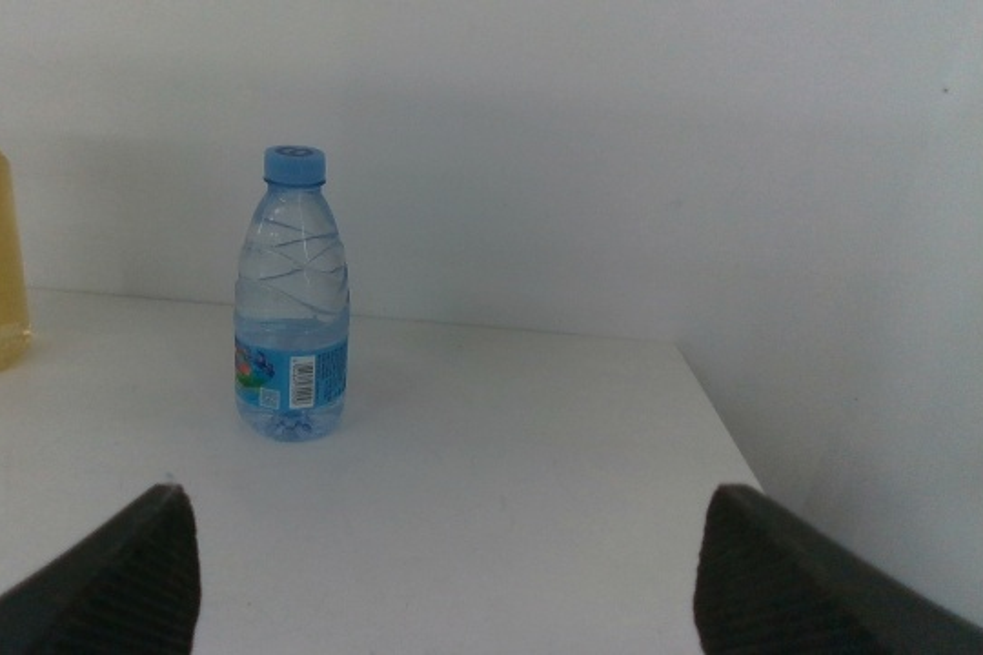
(1) Robot, how far forward along the gripper's axis is the cap at (293, 162) from your fingertips?
Solution: 0.326 meters
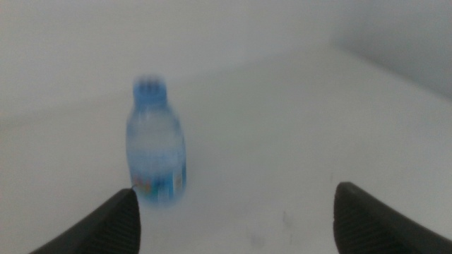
(2) Robot, how far forward along the gripper's axis is the bottle from your fingertips?
Solution: 0.209 meters
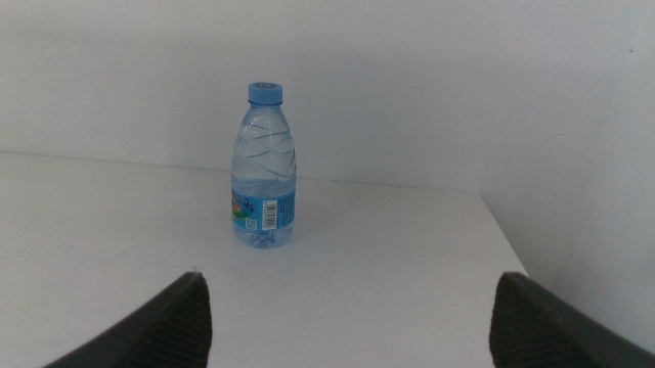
(3) Robot, how far forward along the gripper's axis is the bottle from your fingertips?
Solution: 0.323 meters
